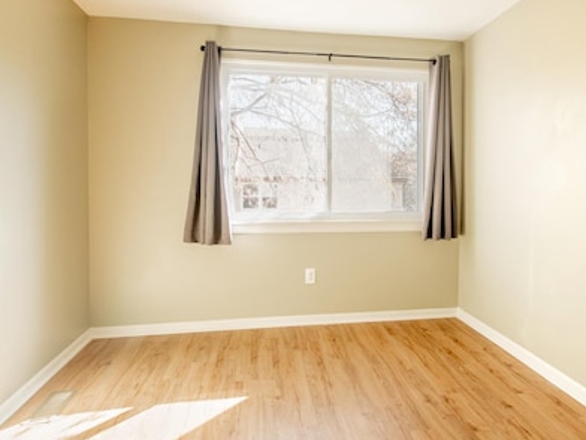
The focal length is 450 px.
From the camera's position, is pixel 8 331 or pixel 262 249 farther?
pixel 262 249

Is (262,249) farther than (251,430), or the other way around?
(262,249)

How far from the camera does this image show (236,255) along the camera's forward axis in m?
3.61

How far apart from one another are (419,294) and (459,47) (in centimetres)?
209

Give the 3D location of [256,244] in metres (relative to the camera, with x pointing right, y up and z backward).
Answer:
(-0.27, -0.18, -3.61)

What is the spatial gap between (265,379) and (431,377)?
976 millimetres

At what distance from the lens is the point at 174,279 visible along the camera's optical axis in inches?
142

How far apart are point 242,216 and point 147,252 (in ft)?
2.40

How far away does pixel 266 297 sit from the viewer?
144 inches

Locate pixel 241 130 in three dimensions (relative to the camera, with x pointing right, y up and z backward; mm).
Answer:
(-387, 699, -3595)

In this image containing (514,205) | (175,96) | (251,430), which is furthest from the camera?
(175,96)

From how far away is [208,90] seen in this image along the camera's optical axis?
3.38 m

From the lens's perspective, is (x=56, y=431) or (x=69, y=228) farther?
(x=69, y=228)

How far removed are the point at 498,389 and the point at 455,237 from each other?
137 cm

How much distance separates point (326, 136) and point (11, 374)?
244 cm

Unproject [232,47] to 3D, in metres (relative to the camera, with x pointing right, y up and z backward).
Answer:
(-0.45, 1.31, -3.46)

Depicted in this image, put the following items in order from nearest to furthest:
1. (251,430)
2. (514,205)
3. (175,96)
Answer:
(251,430) < (514,205) < (175,96)

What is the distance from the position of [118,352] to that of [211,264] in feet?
2.71

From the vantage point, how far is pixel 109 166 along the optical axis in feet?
11.5

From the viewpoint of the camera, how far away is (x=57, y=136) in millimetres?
2976

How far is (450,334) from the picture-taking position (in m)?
3.35

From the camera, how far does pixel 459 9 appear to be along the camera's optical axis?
2879 millimetres

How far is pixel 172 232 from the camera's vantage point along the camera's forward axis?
357cm
